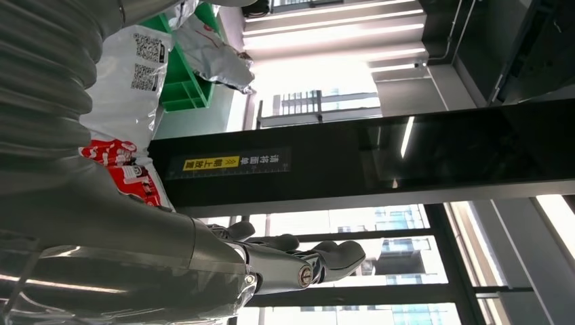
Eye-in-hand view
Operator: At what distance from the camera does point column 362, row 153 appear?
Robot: 43.9 cm
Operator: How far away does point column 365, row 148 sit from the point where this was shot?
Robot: 44.4 cm
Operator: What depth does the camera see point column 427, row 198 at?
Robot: 40.3 cm
